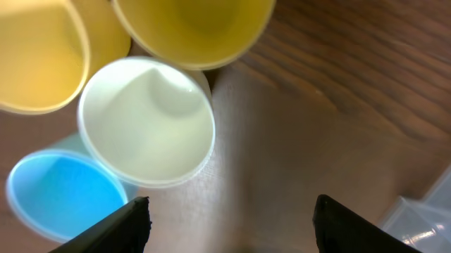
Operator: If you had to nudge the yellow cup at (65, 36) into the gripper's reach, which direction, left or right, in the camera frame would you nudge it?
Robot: Right.
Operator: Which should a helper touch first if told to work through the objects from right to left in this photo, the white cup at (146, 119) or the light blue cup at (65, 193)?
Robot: The white cup.
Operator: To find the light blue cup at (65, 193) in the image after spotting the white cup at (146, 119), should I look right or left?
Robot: Left.
